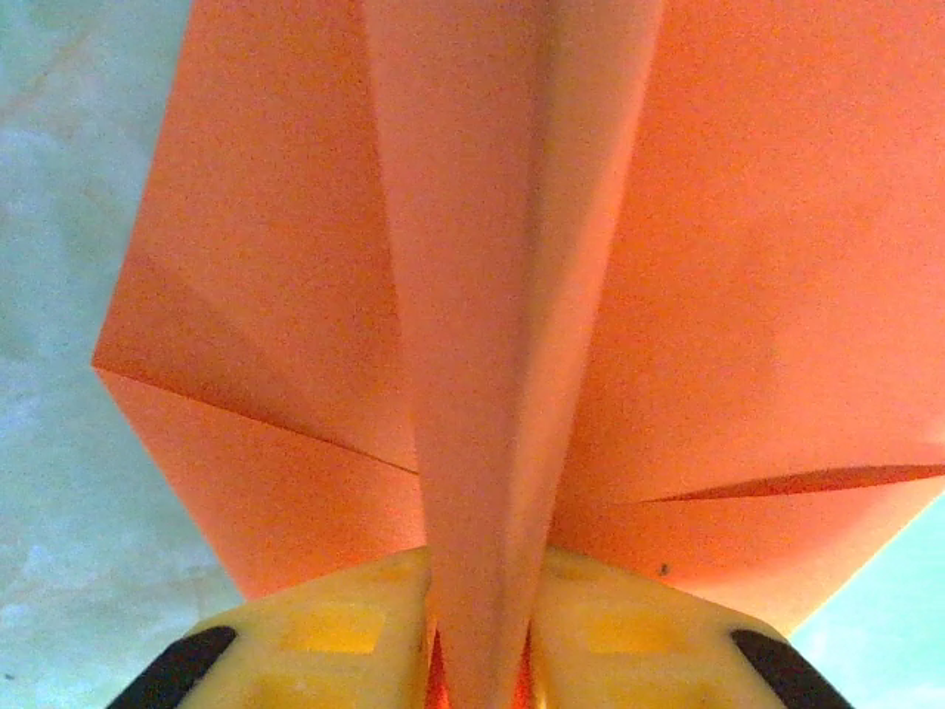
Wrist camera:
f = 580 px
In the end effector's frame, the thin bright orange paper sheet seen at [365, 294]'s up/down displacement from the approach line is 4.2 cm up.
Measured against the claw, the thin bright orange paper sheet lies left.
